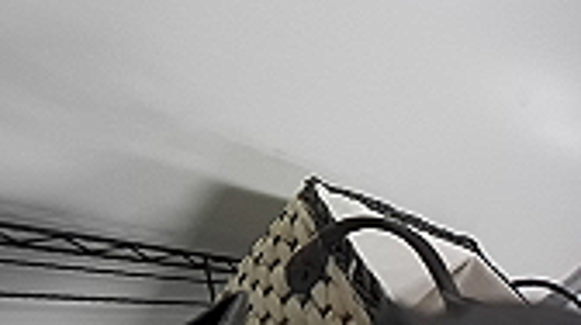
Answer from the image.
In this photo, does the surface at (164, 281) lie less than 70 centimetres from the point the shot was taken from? Answer yes or no. Answer: Yes.
How far do you reckon the surface at (351, 146) is from the surface at (178, 57)? Answer: 26.9 centimetres.
Tell me how far into the scene the surface at (351, 146) sits, measured from the camera. Answer: 46.1 centimetres.
Depth order question: does the surface at (178, 57) come after the surface at (357, 133) going away from the camera? Answer yes or no. Answer: No.
Quick one: depth of the surface at (160, 191)? Answer: 37.0 centimetres.
Can you tell how far the surface at (25, 133) is from the camera? Answer: 28.0 centimetres.
